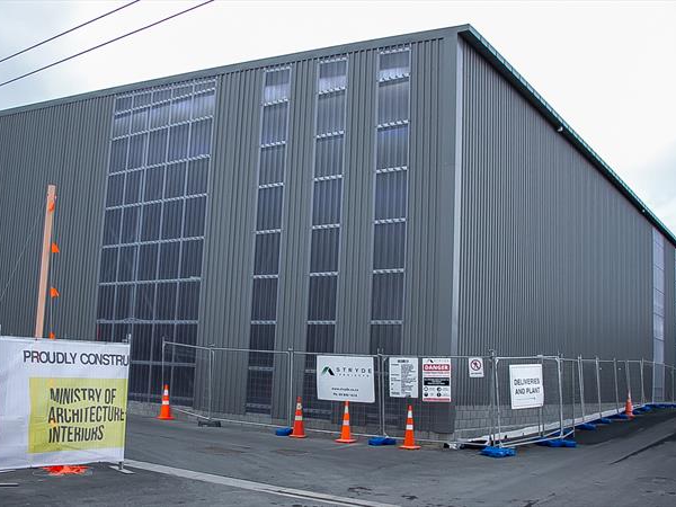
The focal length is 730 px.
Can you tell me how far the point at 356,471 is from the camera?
43.2ft

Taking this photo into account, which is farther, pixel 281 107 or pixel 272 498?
pixel 281 107

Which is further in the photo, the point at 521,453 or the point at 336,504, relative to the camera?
the point at 521,453

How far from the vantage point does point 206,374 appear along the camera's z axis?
76.0 ft

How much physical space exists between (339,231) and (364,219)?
0.87 metres

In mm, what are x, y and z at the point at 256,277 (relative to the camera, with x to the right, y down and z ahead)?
(-2568, 760, 22779)

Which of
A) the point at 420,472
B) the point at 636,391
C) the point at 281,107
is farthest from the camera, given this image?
the point at 636,391

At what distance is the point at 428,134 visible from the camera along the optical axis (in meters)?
20.6

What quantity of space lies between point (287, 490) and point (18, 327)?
73.8ft

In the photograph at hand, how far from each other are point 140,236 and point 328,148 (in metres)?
8.49

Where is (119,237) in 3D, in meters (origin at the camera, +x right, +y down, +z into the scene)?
(-8.21, -0.62, 27.03)

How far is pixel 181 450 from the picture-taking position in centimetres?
1482

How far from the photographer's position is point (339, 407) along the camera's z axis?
20.0 metres

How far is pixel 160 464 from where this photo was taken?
1276cm

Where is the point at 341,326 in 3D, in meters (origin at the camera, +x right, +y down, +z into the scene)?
(0.11, 2.08, 20.86)

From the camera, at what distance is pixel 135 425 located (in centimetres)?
1963

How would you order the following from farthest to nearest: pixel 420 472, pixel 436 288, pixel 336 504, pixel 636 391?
1. pixel 636 391
2. pixel 436 288
3. pixel 420 472
4. pixel 336 504

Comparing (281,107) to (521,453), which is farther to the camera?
(281,107)

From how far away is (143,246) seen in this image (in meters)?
26.2

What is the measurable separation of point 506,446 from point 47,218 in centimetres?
1125

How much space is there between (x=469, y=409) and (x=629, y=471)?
20.0 ft

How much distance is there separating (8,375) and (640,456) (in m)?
12.6

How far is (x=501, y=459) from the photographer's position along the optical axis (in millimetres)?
15352
